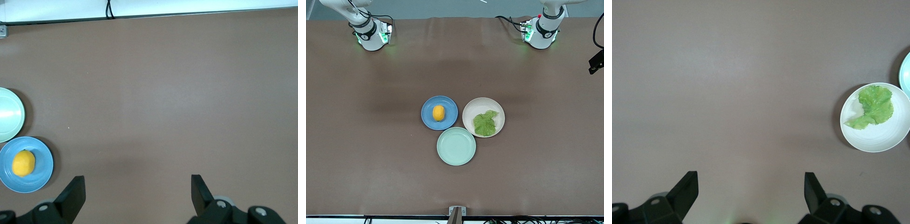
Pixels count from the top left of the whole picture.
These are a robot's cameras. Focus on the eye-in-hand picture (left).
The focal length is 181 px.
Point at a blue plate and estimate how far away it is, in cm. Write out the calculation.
Pixel: (42, 173)
Edge pixels: (26, 136), (26, 192)
Size in the image = 192 - 136 = 56 px
Real size ≈ 19.7 cm
Distance from the camera = focal length · real size / size in the image = 181 · 19.7 / 56 = 63.7 cm
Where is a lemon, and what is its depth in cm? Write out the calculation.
Pixel: (23, 163)
Edge pixels: (20, 176), (27, 150)
Size in the image = √((27 - 20)² + (176 - 150)²) = 27 px
Real size ≈ 8.6 cm
Distance from the camera = focal length · real size / size in the image = 181 · 8.6 / 27 = 57.7 cm
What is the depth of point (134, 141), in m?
0.651
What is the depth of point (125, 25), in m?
0.653
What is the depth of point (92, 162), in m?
0.653
